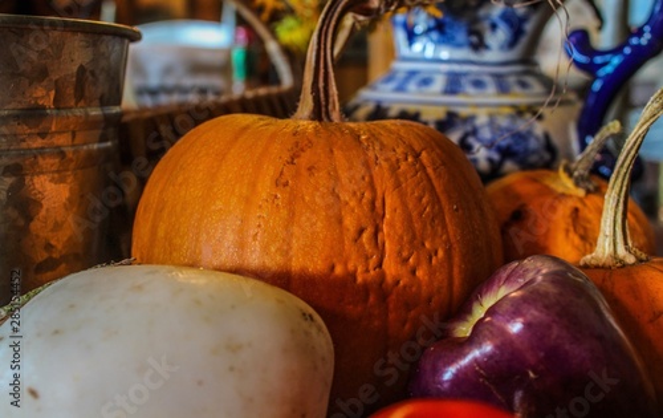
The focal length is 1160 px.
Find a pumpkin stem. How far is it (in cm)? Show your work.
Location: (589, 158)
Edge pixels: (573, 185), (615, 120)
Size in the image = √((615 − 573)² + (185 − 120)²) = 77 px
True size ≈ 4.5 cm
Depth = focal length × true size ÷ size in the image = 1160 × 4.5 ÷ 77 = 67.8 cm
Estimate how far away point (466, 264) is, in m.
0.58
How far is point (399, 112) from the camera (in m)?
0.77
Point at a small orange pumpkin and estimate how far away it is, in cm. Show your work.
Location: (558, 209)
Edge pixels: (496, 215), (634, 202)
Size in the image = √((634 − 496)² + (215 − 202)²) = 139 px
True size ≈ 8.0 cm
Depth = focal length × true size ÷ size in the image = 1160 × 8.0 ÷ 139 = 66.8 cm
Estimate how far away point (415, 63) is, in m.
0.80
